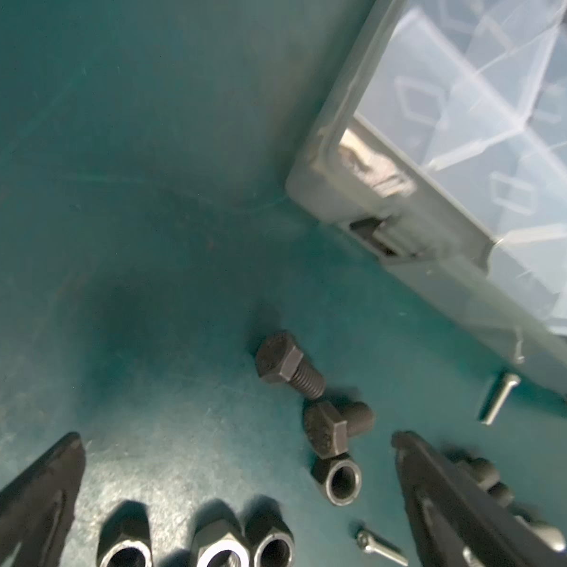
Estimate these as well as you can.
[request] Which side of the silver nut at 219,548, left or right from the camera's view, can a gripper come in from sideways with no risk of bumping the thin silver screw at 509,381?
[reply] Left
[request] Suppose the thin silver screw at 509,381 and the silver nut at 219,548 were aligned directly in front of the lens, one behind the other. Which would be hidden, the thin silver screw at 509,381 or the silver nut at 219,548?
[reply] The thin silver screw
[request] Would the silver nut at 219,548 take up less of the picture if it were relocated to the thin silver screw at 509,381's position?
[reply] Yes
